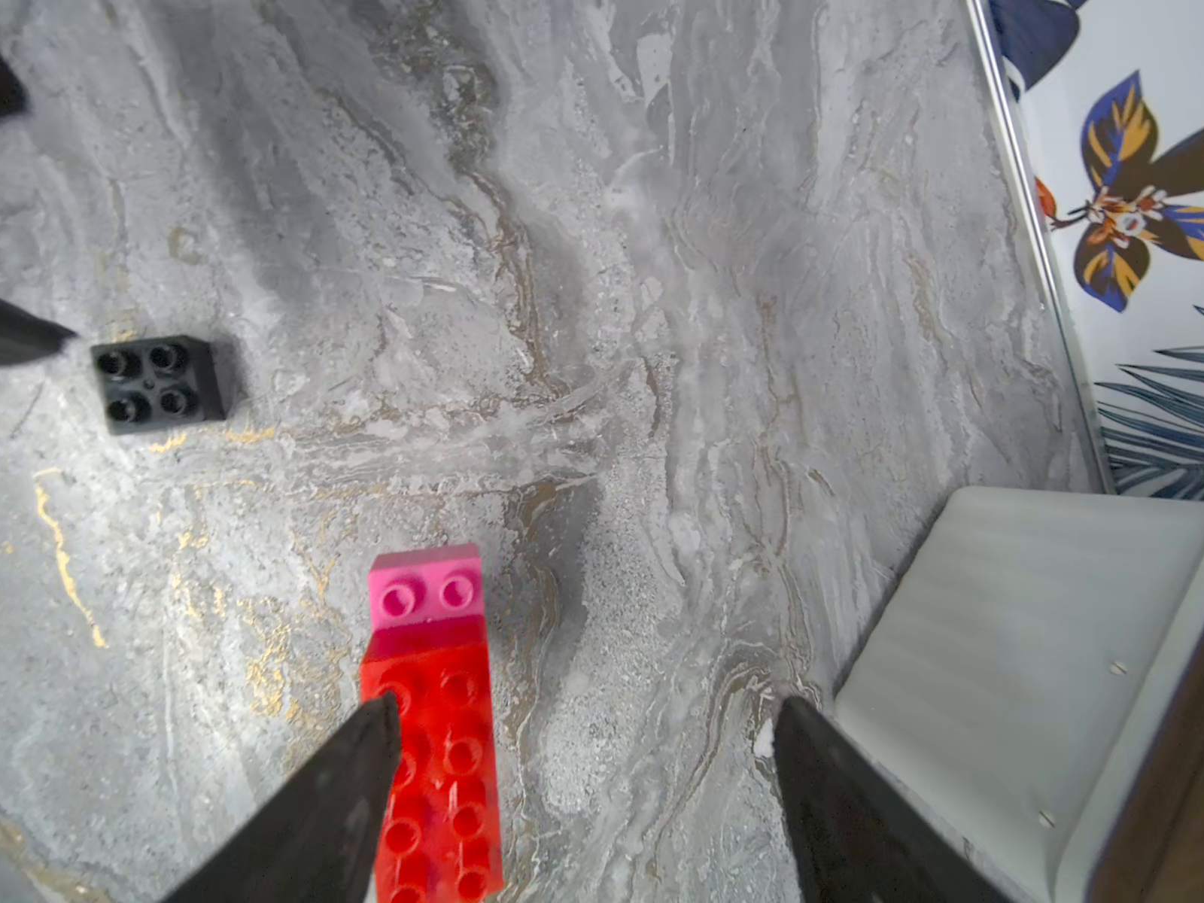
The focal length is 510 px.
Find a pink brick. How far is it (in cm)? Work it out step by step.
Pixel: (423, 585)
Edges: (369, 594), (481, 580)
Span in pixels = √((481 − 369)² + (594 − 580)²) = 113 px
Actual span ≈ 3.1 cm
Depth = focal length × actual span / span in pixels = 510 × 3.1 / 113 = 14.0 cm
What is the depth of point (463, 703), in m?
0.13
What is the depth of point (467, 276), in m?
0.24
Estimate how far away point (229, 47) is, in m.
0.21
